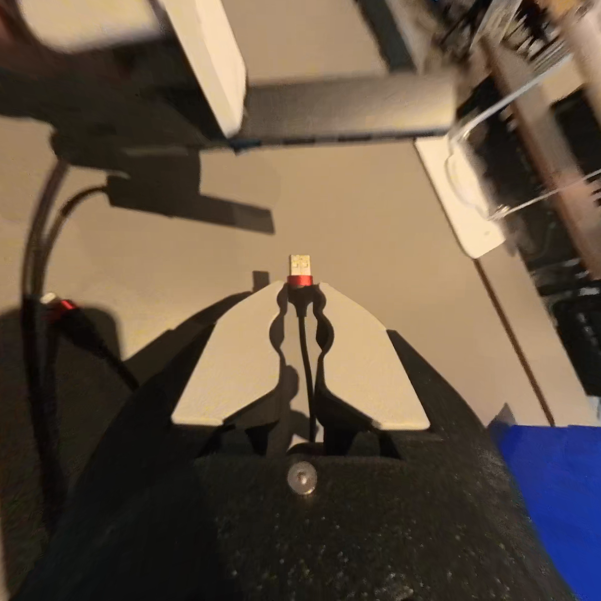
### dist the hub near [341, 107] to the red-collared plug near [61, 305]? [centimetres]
~15.4 cm

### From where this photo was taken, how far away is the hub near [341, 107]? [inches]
Somewhere near 3.7 in.

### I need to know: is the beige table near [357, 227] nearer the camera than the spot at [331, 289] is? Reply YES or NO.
NO

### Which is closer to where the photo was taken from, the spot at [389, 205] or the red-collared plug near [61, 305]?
The red-collared plug near [61, 305] is closest.

